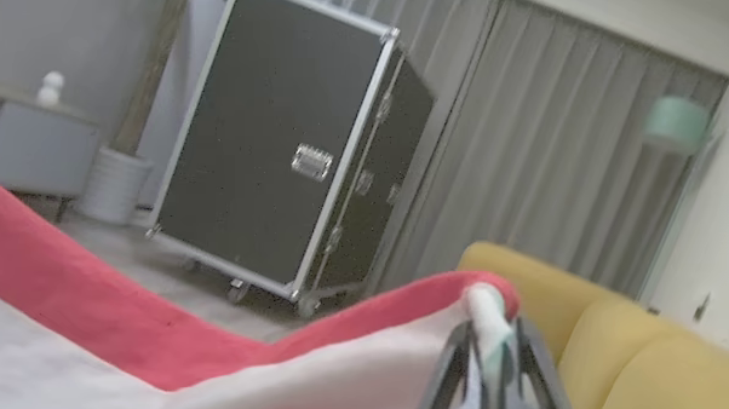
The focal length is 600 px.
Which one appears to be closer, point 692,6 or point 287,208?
point 287,208

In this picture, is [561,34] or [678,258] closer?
[678,258]

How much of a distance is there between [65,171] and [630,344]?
2504 millimetres

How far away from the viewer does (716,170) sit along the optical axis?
2.60m

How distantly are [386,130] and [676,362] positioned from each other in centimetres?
200.4

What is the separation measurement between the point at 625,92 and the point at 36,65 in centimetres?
293.9

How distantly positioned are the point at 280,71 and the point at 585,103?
1.78m

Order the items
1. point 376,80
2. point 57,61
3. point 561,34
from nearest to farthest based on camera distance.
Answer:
point 376,80 → point 57,61 → point 561,34

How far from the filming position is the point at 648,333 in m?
1.36

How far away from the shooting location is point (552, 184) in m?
3.43

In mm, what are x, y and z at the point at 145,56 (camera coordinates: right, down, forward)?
(-1133, -770, 3600)

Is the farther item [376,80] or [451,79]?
[451,79]

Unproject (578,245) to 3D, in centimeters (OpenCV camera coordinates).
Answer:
(124.5, 22.5, 336.2)

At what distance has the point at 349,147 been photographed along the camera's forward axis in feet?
8.43

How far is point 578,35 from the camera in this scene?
346.9 cm

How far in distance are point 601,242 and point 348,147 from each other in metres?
1.68

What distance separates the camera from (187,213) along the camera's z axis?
9.016 ft

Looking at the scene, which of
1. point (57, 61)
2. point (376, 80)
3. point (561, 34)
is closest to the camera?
point (376, 80)

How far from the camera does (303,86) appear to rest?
262.9 cm

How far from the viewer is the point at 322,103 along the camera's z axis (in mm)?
2604

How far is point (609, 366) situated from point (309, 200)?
152.3 cm

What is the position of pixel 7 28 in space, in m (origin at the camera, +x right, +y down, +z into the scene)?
(-1.437, -0.705, 2.868)

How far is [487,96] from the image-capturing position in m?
3.58
